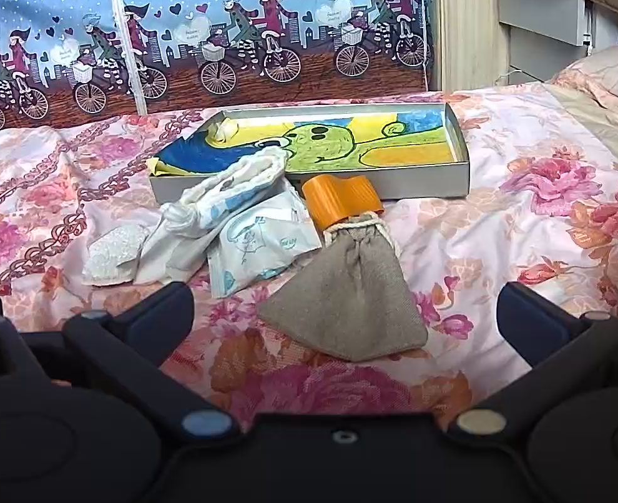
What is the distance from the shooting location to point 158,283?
32.1 cm

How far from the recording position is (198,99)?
952 mm

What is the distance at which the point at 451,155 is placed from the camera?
0.474 metres

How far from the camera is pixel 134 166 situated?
1.581ft

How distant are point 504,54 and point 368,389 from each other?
1054 mm

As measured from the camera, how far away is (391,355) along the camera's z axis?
260 millimetres

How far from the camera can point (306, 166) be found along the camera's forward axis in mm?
477

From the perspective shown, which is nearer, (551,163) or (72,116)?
(551,163)

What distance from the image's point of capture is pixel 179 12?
0.848 metres

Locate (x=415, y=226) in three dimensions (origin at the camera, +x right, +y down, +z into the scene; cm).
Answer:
(8.8, -2.0, 38.6)

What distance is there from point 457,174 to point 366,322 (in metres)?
0.202

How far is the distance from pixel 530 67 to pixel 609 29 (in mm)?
242

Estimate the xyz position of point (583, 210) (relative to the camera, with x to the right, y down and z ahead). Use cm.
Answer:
(24.9, -3.3, 37.7)

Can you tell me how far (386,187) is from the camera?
41.7 cm

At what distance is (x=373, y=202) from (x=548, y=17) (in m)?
0.804

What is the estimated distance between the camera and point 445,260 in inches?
13.41

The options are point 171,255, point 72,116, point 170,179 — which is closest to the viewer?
point 171,255

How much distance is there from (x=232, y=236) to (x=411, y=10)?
84.8cm

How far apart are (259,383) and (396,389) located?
0.074 metres

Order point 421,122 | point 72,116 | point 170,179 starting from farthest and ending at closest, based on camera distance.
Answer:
point 72,116, point 421,122, point 170,179

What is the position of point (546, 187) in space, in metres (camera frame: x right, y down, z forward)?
(0.233, -0.060, 0.418)

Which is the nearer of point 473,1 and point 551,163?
point 551,163

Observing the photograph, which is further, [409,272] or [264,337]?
[409,272]
